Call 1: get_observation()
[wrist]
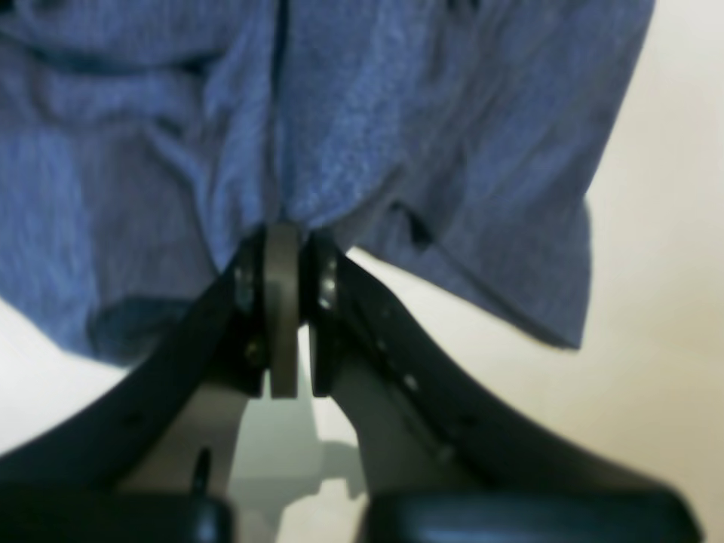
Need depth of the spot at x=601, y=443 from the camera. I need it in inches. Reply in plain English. I'd estimate 8.4 in.
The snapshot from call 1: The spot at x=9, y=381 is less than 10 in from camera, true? yes
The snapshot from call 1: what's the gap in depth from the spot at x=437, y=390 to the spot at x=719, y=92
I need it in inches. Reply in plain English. The spot at x=719, y=92 is farther by 5.8 in.
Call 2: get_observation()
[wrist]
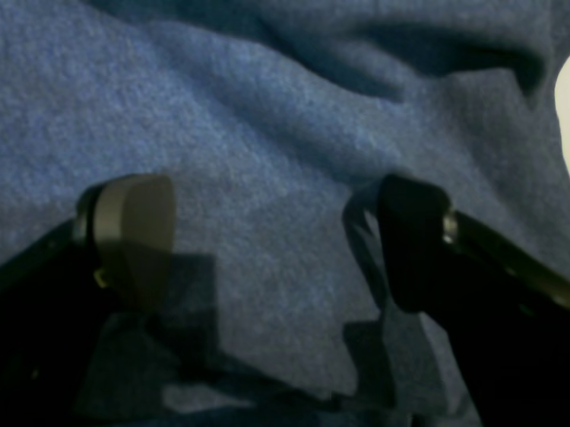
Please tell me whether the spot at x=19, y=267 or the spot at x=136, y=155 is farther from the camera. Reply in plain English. The spot at x=136, y=155 is the farther one.
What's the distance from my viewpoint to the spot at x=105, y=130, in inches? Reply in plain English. It's about 3.9 in away.
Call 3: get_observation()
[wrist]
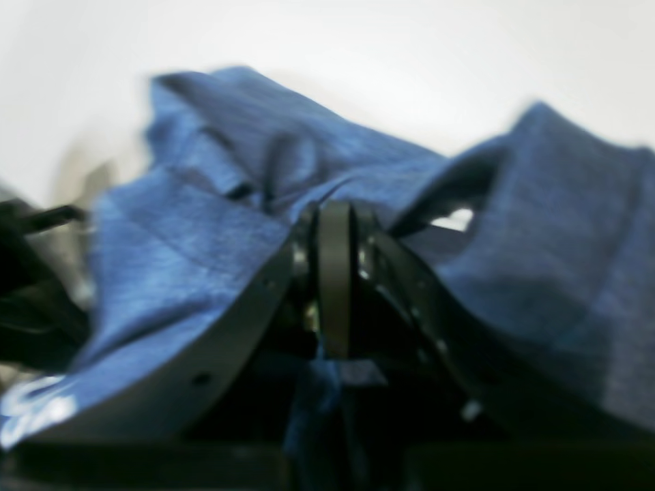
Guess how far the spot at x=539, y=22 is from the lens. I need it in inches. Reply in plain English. Somewhere near 4.7 in.
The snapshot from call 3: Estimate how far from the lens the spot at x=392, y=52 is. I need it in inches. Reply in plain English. Looks like 5.7 in.
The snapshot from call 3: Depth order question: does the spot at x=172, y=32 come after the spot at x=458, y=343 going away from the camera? yes
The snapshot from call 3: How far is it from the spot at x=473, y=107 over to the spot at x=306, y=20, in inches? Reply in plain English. Looks like 3.5 in.
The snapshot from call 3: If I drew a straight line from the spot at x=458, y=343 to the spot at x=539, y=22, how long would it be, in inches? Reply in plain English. Just about 4.7 in.
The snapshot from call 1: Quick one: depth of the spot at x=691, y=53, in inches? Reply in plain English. It's 8.1 in away.
